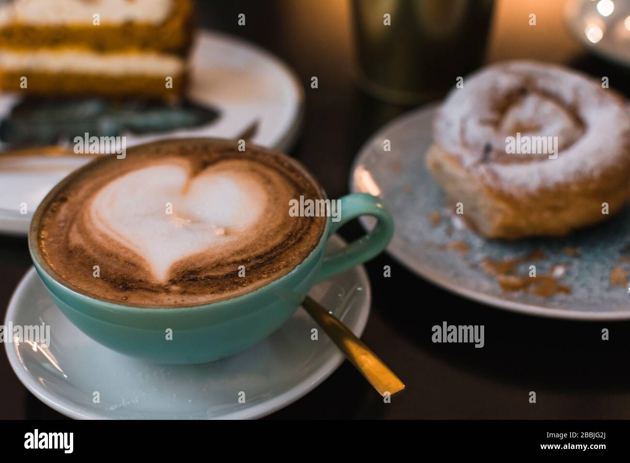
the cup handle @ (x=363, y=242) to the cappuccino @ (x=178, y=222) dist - 7 cm
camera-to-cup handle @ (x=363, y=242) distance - 41 cm
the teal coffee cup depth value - 35 cm
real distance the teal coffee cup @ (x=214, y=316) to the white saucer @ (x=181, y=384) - 4 cm
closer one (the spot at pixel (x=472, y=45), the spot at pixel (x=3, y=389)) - The spot at pixel (x=3, y=389)
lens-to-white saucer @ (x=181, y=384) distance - 38 cm
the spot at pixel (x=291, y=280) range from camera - 36 cm
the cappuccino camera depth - 39 cm
